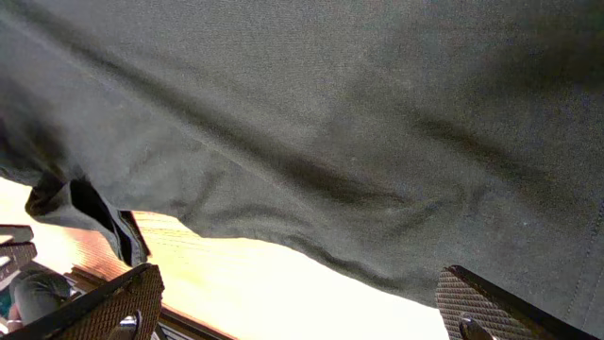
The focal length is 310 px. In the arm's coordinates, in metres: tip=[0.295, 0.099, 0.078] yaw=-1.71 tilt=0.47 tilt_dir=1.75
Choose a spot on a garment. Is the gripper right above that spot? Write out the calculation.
Garment: at (368, 132)
Where the gripper would land: (372, 154)
Error right in the image: about -0.004 m
Error up in the image: about 0.012 m
Image right, in the arm's axes = (cos(yaw), sin(yaw)) = (cos(-1.71), sin(-1.71)) = (-0.139, -0.990)
Image up, in the arm's axes = (-sin(yaw), cos(yaw)) = (0.990, -0.139)
Move = error right * image right + error up * image up = -0.004 * (-0.139, -0.990) + 0.012 * (0.990, -0.139) = (0.012, 0.002) m
Target = tip + move = (0.295, 0.099) + (0.012, 0.002) = (0.307, 0.101) m
Length of the move = sqrt(0.012^2 + 0.002^2) = 0.012 m
Lined up (within 0.02 m)? 0.012 < 0.02, so yes
